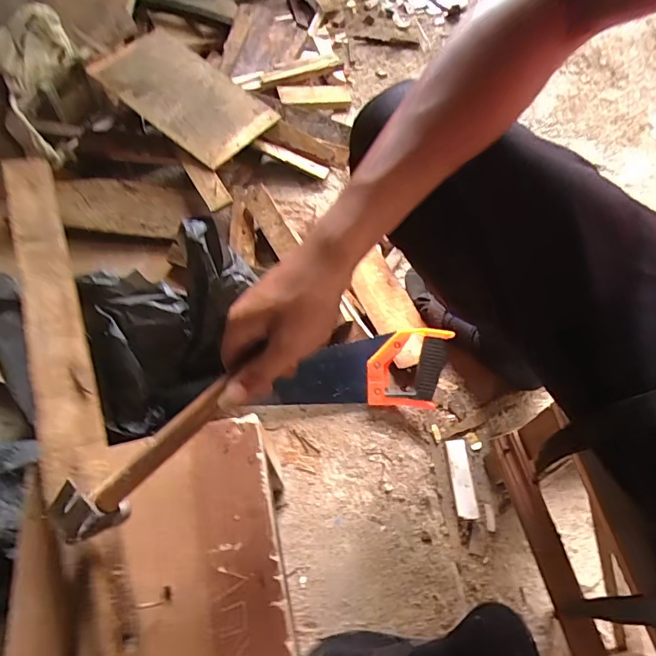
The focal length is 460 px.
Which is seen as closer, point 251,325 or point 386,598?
point 251,325

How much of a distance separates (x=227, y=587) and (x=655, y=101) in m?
1.367

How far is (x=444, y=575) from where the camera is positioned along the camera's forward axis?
582 mm

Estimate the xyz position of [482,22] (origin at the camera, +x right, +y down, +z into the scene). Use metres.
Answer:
(0.108, -0.214, 0.323)

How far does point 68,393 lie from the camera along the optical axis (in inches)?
17.31

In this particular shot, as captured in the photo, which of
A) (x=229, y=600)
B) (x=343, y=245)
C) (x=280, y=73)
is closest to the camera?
(x=343, y=245)

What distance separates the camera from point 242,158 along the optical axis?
0.892 m

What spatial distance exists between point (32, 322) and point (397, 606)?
1.725 ft

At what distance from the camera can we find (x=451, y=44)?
12.68 inches

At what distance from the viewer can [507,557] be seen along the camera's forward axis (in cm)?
61.5

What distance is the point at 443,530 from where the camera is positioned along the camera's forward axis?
621 millimetres

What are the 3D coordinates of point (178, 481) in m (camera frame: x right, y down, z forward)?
(-0.139, 0.142, 0.429)

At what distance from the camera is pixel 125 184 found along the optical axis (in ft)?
2.853

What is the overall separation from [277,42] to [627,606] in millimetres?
1244

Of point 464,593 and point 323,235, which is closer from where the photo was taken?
point 323,235

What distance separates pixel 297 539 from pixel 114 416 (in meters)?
0.299

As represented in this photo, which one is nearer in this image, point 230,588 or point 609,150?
point 230,588

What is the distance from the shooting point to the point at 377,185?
313mm

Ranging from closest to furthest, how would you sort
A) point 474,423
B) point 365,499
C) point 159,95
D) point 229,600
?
point 229,600
point 365,499
point 474,423
point 159,95

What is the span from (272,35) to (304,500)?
1.061 meters

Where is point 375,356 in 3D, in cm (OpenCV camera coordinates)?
(7.1, 4.2, 68.1)

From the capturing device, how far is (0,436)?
2.270 ft

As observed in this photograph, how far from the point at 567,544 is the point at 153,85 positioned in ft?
3.398
